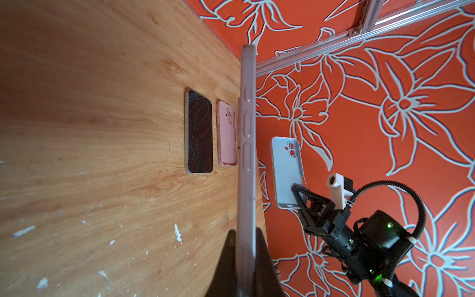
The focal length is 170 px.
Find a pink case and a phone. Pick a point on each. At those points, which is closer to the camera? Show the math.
Pink case: pixel (225, 111), depth ≈ 42.5 cm
Phone: pixel (198, 107), depth ≈ 32.7 cm
Compare the depths: 32.7 < 42.5
Closer: phone
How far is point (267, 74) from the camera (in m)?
0.68
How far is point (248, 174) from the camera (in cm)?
7.6
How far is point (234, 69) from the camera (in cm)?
52.9
